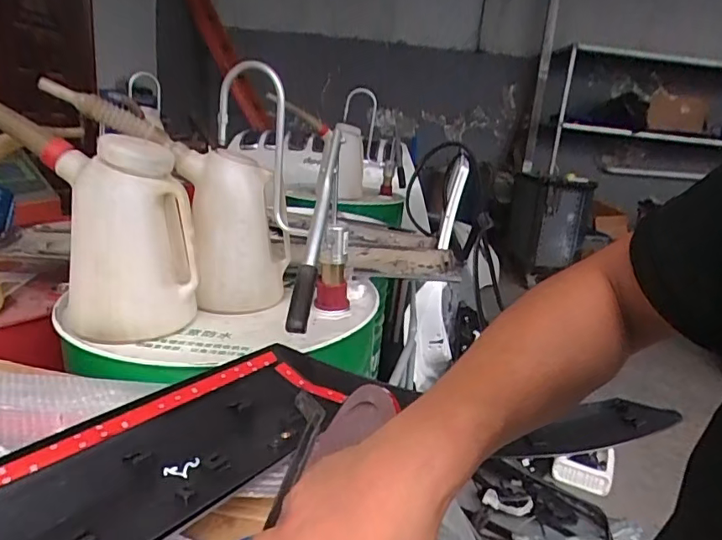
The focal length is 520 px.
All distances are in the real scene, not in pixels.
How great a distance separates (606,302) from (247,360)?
0.454 meters

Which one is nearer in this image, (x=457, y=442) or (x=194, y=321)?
(x=457, y=442)

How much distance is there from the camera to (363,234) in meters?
1.504

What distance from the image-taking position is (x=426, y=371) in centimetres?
197.3

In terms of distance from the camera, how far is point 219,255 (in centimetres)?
89.2

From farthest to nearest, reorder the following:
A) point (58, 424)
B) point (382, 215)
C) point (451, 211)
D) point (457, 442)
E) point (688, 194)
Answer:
point (382, 215) → point (451, 211) → point (58, 424) → point (688, 194) → point (457, 442)

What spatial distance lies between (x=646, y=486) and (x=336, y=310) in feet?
5.598

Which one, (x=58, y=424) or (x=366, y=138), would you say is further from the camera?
(x=366, y=138)

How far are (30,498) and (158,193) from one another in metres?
0.470

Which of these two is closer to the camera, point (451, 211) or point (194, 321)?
point (194, 321)

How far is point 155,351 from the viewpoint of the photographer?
2.568ft

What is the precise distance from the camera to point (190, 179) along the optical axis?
0.907 metres

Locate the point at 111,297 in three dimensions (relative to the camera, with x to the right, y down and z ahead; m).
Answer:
(-0.370, 0.040, 0.766)

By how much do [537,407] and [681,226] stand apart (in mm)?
150

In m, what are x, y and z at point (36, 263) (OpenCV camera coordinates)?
(-0.753, -0.015, 1.200)

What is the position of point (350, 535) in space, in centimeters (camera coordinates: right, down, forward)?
(-0.5, 13.4, 26.1)

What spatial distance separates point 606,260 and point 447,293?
1489 mm

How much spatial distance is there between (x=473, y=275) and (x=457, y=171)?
521 millimetres

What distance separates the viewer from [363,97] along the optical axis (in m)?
2.671

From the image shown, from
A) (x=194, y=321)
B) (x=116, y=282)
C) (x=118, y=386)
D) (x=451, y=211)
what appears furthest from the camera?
(x=451, y=211)

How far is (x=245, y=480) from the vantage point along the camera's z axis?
1.685 feet

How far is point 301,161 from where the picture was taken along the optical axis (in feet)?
8.995

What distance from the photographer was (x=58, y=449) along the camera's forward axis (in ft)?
1.599
